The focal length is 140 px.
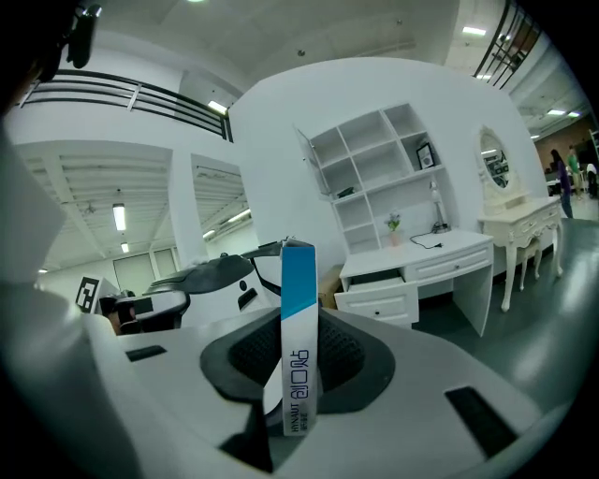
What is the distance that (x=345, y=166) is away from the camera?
1.21 meters

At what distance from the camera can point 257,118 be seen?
5.332ft

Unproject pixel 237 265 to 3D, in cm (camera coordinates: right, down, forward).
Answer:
(-31.8, 13.6, 68.4)

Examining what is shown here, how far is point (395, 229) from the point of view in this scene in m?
1.05

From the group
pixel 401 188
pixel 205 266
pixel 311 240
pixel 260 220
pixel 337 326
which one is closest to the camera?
pixel 337 326

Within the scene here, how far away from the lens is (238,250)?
191.79 inches

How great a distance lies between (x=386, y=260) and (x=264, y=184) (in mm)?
1595

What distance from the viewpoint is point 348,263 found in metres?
1.04

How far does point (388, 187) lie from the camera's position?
1100 millimetres

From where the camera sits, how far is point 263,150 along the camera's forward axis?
5.449 feet

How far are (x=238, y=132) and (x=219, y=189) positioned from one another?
54.20 inches

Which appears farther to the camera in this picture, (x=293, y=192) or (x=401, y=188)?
(x=293, y=192)

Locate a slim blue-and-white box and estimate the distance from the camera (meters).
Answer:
[298, 309], 0.092 meters

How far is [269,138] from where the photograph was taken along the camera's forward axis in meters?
1.60

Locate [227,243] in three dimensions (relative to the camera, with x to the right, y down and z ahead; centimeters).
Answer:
(-275.2, 19.5, 510.4)

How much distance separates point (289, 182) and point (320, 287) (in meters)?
1.19

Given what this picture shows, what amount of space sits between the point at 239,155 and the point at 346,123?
1611 millimetres

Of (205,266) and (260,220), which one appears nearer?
(205,266)
